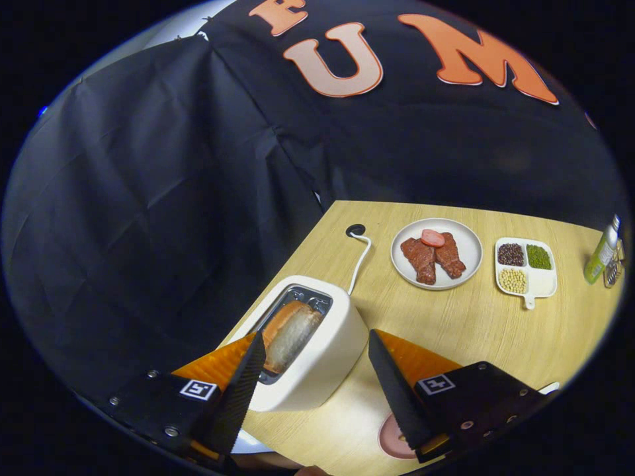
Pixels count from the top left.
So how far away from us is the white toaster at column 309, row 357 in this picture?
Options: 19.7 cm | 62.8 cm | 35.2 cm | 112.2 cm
19.7 cm
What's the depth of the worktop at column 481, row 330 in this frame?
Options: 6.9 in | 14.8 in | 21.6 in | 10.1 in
10.1 in
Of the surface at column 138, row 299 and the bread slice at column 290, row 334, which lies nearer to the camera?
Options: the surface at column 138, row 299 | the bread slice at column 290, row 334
the bread slice at column 290, row 334
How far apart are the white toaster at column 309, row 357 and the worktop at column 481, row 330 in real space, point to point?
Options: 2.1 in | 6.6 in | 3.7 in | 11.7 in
11.7 in
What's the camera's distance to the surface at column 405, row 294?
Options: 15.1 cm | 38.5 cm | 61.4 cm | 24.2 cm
38.5 cm
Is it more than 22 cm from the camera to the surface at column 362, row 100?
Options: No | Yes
Yes
